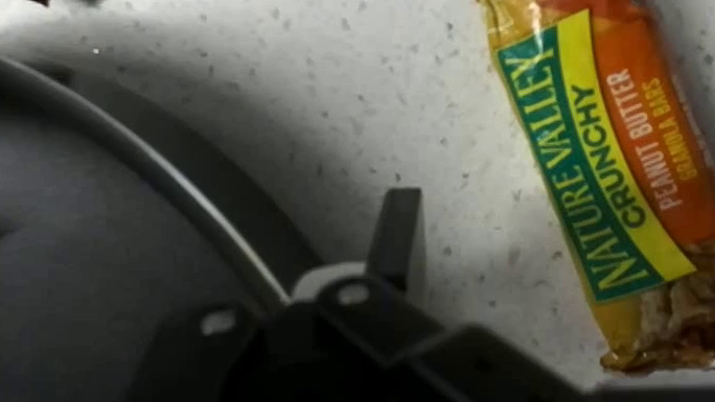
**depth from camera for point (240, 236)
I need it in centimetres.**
16.3

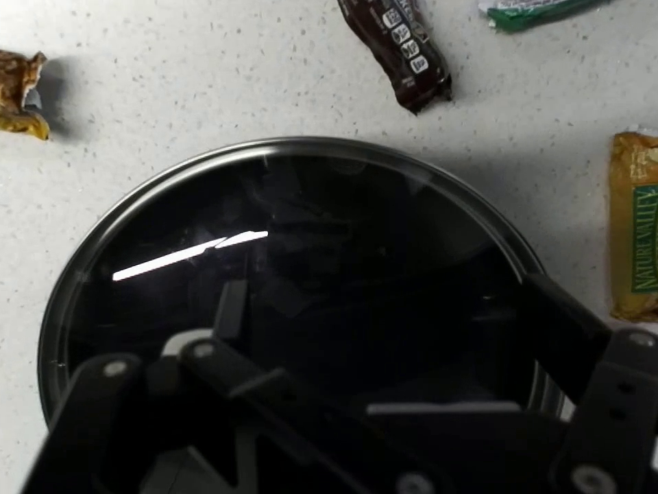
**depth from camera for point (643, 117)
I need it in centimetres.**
29.8

